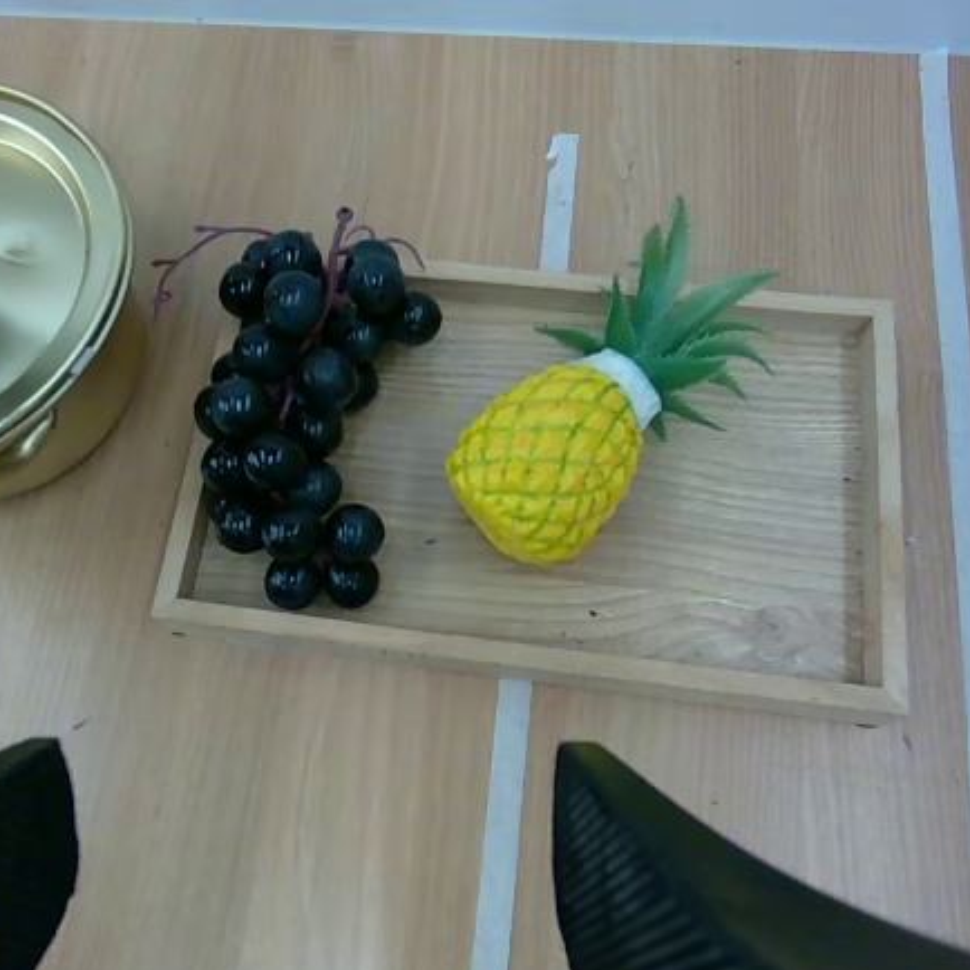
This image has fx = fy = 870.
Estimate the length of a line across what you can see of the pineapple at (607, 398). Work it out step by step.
Physical size: about 12.8 cm
Opposite edges: (474, 522), (742, 275)
Apparent size = sqrt((742 - 474)^2 + (522 - 275)^2) = 364 px
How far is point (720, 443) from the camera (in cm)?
33.4
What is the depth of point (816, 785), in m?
0.300
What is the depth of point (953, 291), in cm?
35.6
